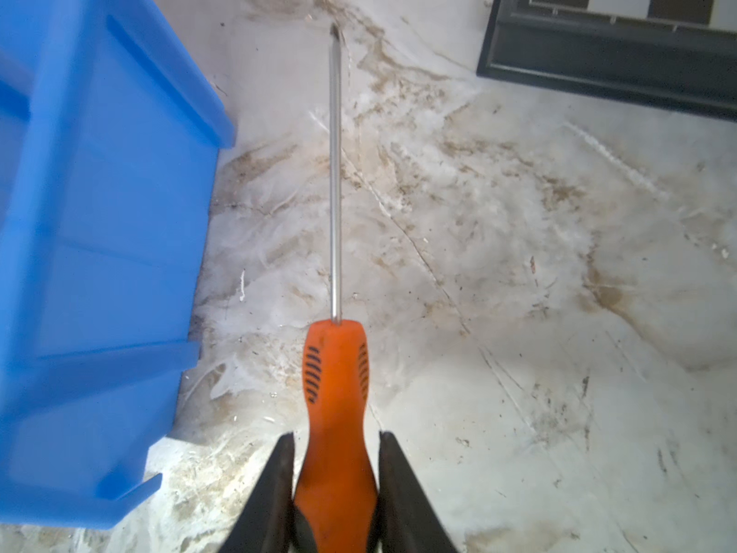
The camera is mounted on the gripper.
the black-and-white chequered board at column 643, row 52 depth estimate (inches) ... 6.8
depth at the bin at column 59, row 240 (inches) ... 3.8
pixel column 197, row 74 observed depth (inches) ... 6.2
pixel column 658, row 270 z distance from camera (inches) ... 7.5
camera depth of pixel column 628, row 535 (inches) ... 6.9
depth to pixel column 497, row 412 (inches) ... 7.2
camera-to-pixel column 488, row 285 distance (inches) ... 7.5
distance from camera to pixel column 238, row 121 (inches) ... 8.1
